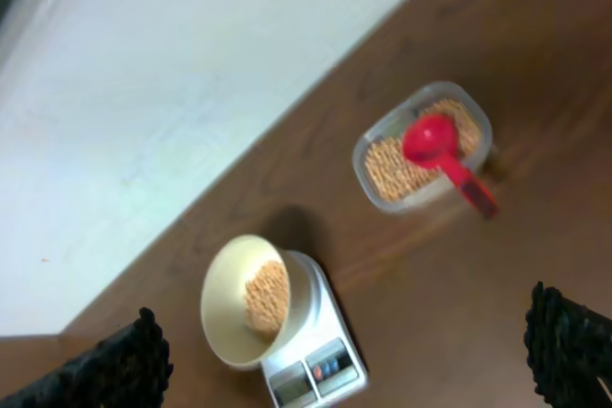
left or right from the fingertips to the scale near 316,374: Left.
the scoop near 432,134 side relative to gripper (left/right): Right.
forward distance from the fingertips along the gripper's axis to the scoop near 432,134: 35.5 centimeters.
fingertip advance needed to reach the scale: 27.9 centimeters.
